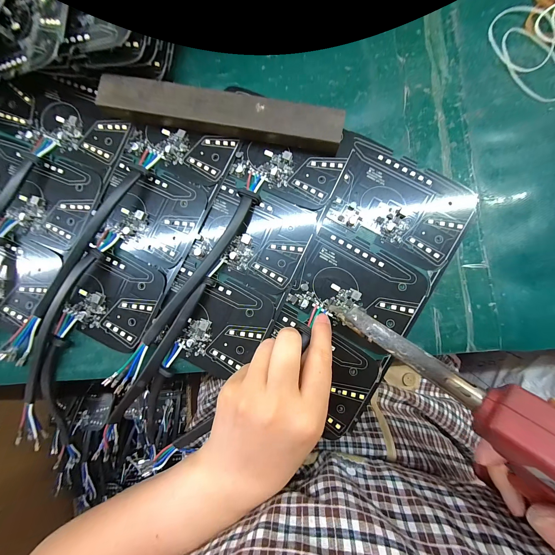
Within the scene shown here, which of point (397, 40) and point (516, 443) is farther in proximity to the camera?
point (397, 40)

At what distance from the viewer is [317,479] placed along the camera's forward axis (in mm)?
163

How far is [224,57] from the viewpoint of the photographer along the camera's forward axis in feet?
0.732

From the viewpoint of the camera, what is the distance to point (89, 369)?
208 mm

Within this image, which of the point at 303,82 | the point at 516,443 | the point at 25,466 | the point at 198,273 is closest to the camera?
the point at 516,443

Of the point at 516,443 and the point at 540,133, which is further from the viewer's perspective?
the point at 540,133

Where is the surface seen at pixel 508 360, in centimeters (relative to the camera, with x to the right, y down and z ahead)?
(55.1, 19.8, 57.4)

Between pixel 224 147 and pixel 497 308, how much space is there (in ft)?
0.871

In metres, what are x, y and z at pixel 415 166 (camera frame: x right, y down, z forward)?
(0.117, -0.094, 0.203)

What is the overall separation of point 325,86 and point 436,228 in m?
0.158

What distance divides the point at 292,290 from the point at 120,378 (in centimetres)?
16.3

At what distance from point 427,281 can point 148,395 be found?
1.857ft

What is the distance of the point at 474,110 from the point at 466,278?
143mm

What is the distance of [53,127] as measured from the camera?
0.225 m

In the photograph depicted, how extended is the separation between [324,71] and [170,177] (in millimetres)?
168

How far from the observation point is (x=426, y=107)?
20.7 cm

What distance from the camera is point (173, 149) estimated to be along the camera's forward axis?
0.215 meters

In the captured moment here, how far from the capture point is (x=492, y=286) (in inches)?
7.65

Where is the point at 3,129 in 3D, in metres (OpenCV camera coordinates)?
(-0.260, -0.141, 0.228)

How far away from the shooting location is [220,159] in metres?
0.213

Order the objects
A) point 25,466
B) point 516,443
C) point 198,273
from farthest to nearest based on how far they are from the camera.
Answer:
point 25,466 → point 198,273 → point 516,443

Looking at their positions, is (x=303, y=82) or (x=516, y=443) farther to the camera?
(x=303, y=82)

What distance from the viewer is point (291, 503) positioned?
150 mm
